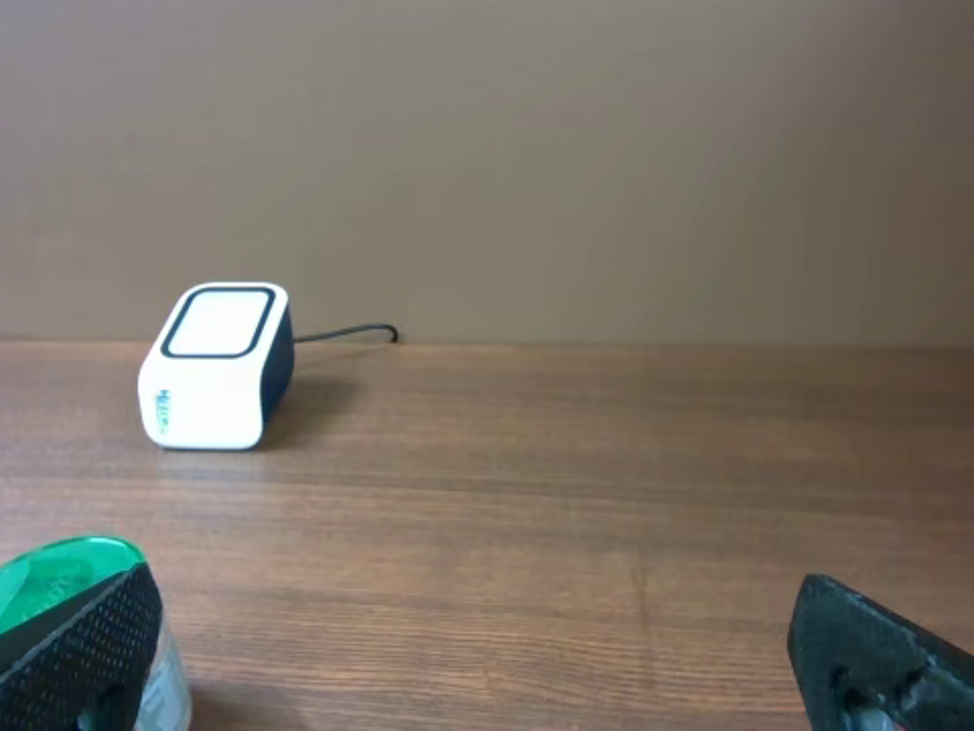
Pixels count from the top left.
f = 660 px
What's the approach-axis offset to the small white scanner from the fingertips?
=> Roughly 0.357 m.
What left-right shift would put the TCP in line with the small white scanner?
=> Estimate: 0.184 m to the left.
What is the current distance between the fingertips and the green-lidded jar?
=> 0.226 m, roughly.
